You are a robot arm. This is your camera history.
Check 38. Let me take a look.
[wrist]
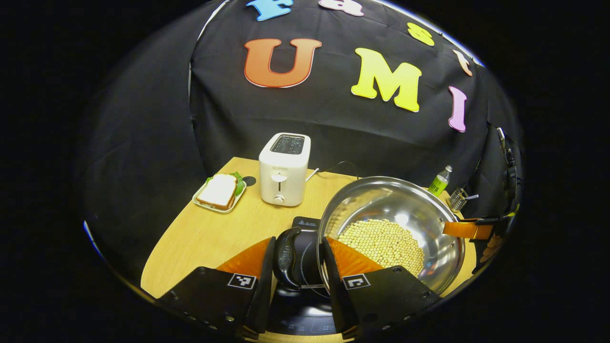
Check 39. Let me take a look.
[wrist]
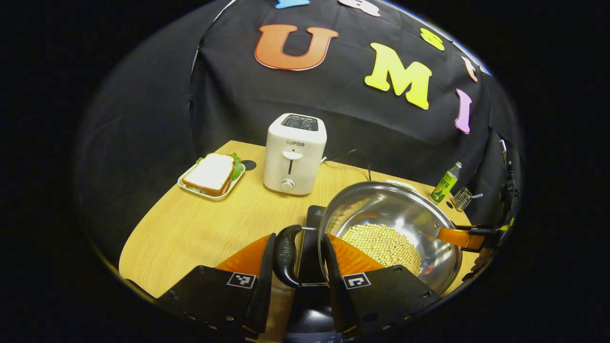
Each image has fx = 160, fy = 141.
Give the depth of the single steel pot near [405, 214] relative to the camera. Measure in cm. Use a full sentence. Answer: Relative to the camera, the single steel pot near [405, 214] sits at a depth of 22.5 cm.
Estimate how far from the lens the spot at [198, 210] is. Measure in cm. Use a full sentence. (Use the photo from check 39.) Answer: Relative to the camera, the spot at [198, 210] sits at a depth of 22.6 cm.
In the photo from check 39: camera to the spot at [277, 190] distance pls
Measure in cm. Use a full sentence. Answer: The range from the camera to the spot at [277, 190] is 32.5 cm.
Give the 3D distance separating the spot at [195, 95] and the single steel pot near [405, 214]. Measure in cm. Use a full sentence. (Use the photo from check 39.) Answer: Going straight from the spot at [195, 95] to the single steel pot near [405, 214] covers 74.9 cm.
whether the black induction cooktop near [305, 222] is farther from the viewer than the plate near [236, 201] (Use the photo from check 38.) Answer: no
